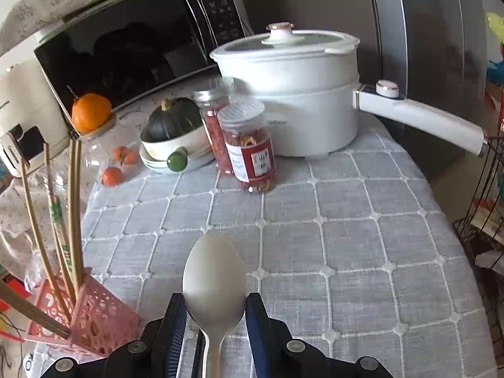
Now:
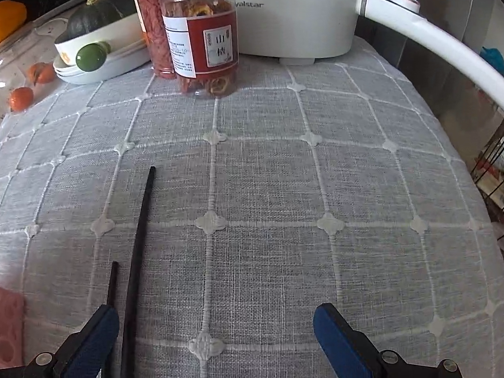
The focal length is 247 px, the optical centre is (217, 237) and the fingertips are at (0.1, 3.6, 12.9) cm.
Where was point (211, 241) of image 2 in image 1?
[260, 284]
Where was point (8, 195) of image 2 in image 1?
[119, 251]
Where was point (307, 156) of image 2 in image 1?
[316, 232]
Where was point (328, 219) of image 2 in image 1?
[325, 269]
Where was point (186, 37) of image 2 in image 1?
[241, 158]
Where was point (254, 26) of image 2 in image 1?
[282, 138]
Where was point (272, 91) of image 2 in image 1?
[298, 186]
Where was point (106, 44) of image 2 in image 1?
[184, 149]
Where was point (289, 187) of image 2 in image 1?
[304, 252]
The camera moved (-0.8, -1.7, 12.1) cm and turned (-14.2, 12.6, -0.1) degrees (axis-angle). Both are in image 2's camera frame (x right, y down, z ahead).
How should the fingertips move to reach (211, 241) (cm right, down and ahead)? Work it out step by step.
Same point in image 1: (260, 284)
Lens distortion: too large to triangulate
Depth by eye ≈ 13.9 cm
Right of the camera = (x − centre x) × depth / focal length = (211 − 217) × 13.9 / 247 = -0.3 cm
Down from the camera = (y − centre y) × depth / focal length = (241 − 237) × 13.9 / 247 = 0.2 cm
Offset = (right, down, depth) − fingertips = (-0.3, 0.2, 13.9) − (0.1, 3.6, 12.9) = (-0.4, -3.4, 1.0) cm
If I closed now, would that point be between the fingertips? no
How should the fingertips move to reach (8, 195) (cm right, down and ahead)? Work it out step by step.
Same point in image 1: (119, 251)
Lens distortion: too large to triangulate
Depth by eye ≈ 17.6 cm
Right of the camera ≈ -20.7 cm
Down from the camera ≈ -4.1 cm
Offset = (right, down, depth) − fingertips = (-20.7, -4.1, 17.6) − (0.1, 3.6, 12.9) = (-20.8, -7.7, 4.7) cm
If I closed now, would that point be between the fingertips? no
